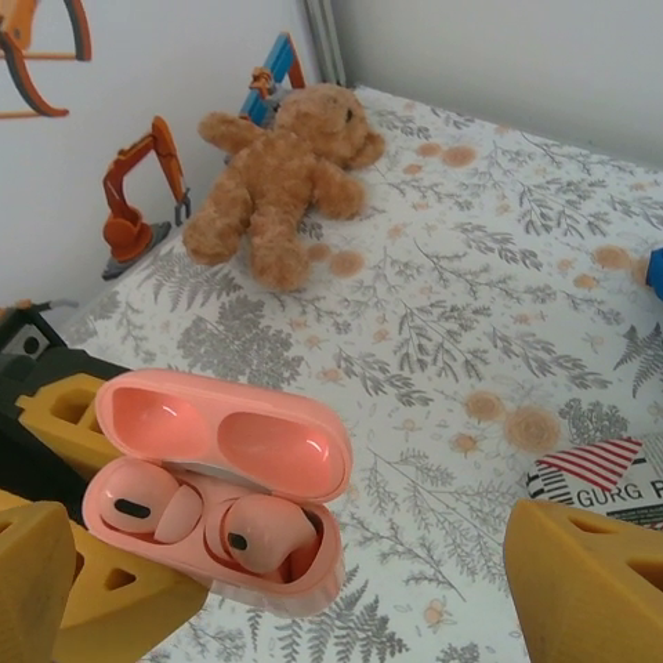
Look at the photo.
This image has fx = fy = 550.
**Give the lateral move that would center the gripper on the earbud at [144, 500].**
The side-to-side move that centers the gripper on the earbud at [144, 500] is 3.1 centimetres left.

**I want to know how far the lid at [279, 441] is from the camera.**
The depth of the lid is 11.4 centimetres.

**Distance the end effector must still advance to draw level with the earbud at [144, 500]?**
Moving straight along its axis, the tool tip reaches the level of the earbud at [144, 500] after 1.9 centimetres.

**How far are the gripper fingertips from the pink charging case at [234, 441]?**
The Euclidean distance from the gripper fingertips to the pink charging case is 2.9 centimetres.

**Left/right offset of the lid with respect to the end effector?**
The left-right offset of the lid with respect to the end effector is 0.2 centimetres left.

